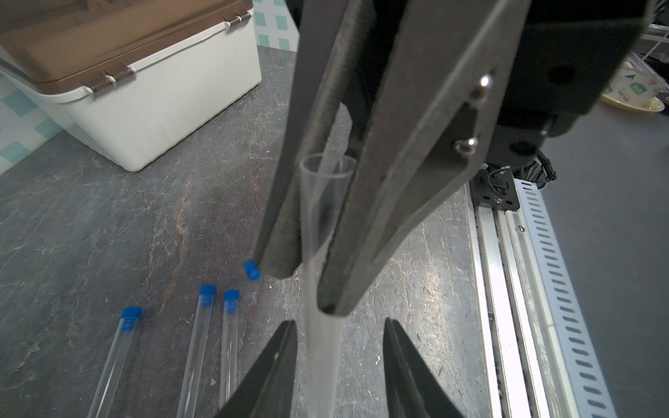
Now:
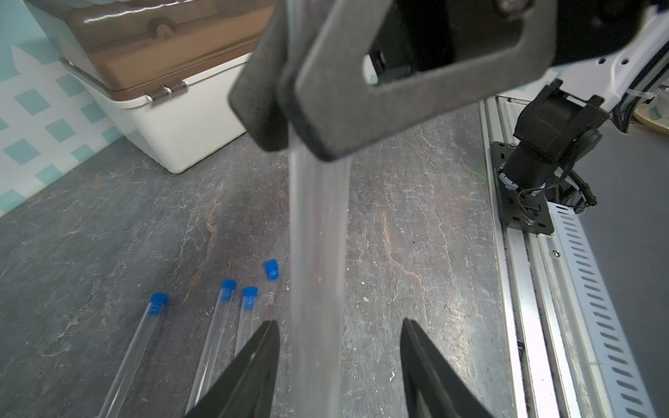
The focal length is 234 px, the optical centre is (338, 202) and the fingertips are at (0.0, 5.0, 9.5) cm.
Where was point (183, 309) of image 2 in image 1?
[160, 320]
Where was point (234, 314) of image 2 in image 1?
[217, 319]
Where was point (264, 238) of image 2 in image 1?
[241, 236]
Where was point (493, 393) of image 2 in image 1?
[468, 362]
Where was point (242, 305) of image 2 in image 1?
[224, 309]
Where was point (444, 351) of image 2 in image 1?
[424, 331]
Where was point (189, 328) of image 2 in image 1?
[169, 339]
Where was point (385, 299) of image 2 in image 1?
[368, 287]
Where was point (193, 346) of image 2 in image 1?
[176, 357]
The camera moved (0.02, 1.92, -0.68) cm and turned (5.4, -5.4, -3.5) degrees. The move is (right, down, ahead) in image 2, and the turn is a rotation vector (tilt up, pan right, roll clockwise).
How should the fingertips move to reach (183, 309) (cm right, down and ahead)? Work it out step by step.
Same point in image 1: (160, 320)
Lens distortion: small
Without the rotation = (160, 320) rotated by (-5.4, 5.4, 3.5) degrees = (178, 329)
Parallax in y = 329 - 309 = 20 px
Pixels from centre = 329 - 202 = 127 px
Depth = (focal length * move down - pixels from centre * move ahead) / parallax = (234 * 1.92 - 127 * (-0.68)) / 20 = (449.28 - (-86.36)) / 20 = 535.64 / 20 = 26.8 cm
Right of the camera: about -17.8 cm
Down from the camera: about 11.5 cm
From the fingertips = (right, down, depth) - fingertips = (-17.8, 11.5, 26.8) - (0.0, 5.0, 9.5) = (-17.8, 6.5, 17.3) cm
If I closed now, would that point be between the fingertips? no
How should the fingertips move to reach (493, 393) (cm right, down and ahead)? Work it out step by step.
Same point in image 1: (468, 362)
Lens distortion: small
Without the rotation = (468, 362) rotated by (-5.4, 5.4, 3.5) degrees = (498, 418)
Parallax in y = 418 - 393 = 25 px
Pixels from centre = 418 - 202 = 216 px
Depth = (focal length * move down - pixels from centre * move ahead) / parallax = (234 * 1.92 - 216 * (-0.68)) / 25 = (449.28 - (-146.88)) / 25 = 596.16 / 25 = 23.8 cm
Right of the camera: about 15.8 cm
Down from the camera: about 18.2 cm
From the fingertips = (right, down, depth) - fingertips = (15.8, 18.2, 23.8) - (0.0, 5.0, 9.5) = (15.8, 13.2, 14.3) cm
If I closed now, would that point be between the fingertips? no
